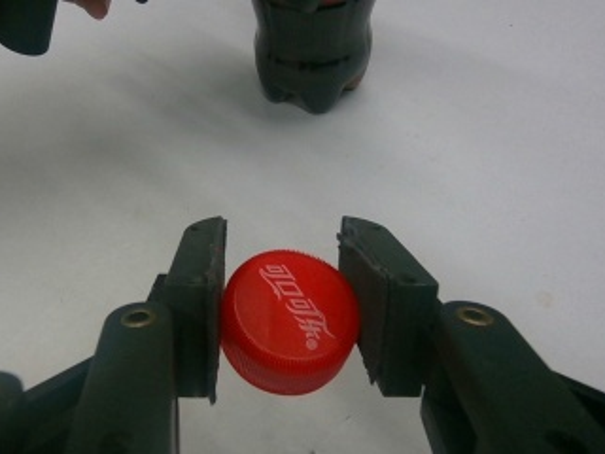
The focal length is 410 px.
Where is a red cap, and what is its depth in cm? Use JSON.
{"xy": [290, 307], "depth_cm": 8.3}
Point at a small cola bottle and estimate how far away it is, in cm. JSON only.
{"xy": [312, 34], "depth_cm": 18.6}
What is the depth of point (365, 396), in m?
0.150
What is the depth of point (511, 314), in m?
0.160
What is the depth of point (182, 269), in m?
0.079
